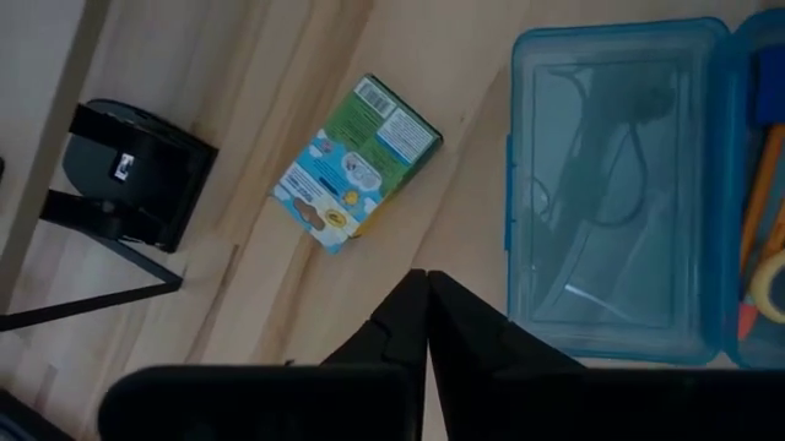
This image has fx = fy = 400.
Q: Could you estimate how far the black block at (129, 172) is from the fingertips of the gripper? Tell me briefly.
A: The black block at (129, 172) is located 13.6 inches from the end effector's fingertips.
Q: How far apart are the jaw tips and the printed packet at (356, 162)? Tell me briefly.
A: The printed packet at (356, 162) is located 7.5 inches from the end effector's fingertips.
